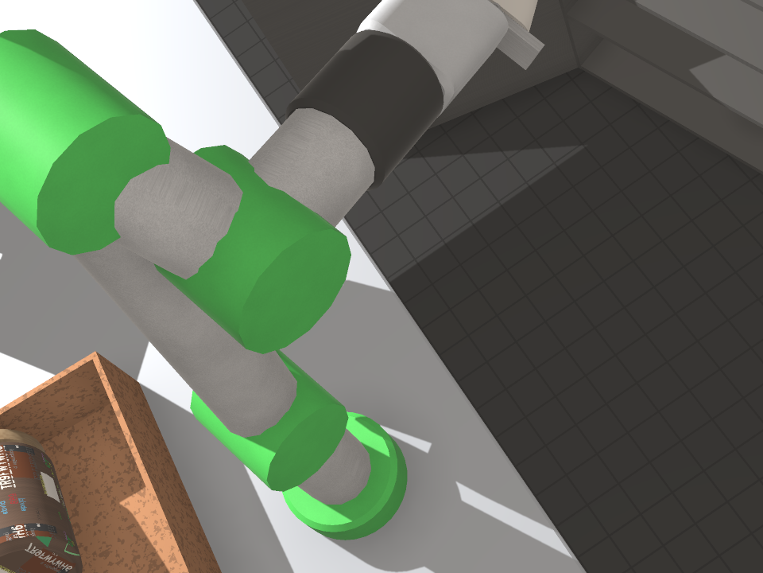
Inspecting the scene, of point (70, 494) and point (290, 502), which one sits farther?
point (70, 494)

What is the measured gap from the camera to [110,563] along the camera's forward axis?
1027 millimetres

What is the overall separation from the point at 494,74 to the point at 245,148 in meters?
0.909

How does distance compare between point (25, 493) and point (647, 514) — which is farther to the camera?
point (647, 514)

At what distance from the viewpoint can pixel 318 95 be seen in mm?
639

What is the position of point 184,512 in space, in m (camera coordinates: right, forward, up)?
(-0.145, 0.999, -0.167)

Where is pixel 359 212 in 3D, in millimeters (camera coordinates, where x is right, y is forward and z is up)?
(-33, 2043, 112)

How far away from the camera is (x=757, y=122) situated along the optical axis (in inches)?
69.18

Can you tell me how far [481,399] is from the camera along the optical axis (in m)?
1.876

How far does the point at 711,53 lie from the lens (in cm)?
181.0

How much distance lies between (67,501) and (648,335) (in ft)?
3.276

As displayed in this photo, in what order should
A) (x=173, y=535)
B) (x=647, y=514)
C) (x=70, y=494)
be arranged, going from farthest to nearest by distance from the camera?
1. (x=647, y=514)
2. (x=70, y=494)
3. (x=173, y=535)

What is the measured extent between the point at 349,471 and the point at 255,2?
36.35 inches

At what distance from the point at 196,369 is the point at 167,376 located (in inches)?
14.24

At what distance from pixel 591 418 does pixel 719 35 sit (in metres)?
0.527

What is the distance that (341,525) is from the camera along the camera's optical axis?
95.4 centimetres

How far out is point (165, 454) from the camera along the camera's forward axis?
1.038m

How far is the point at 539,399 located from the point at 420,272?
26.6cm

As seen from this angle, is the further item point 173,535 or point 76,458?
point 76,458

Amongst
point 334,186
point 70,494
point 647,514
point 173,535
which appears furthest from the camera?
point 647,514

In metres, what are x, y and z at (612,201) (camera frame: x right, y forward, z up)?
(0.329, 1.934, 0.121)

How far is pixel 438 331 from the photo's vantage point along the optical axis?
76.09 inches

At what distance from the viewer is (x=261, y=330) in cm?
60.5
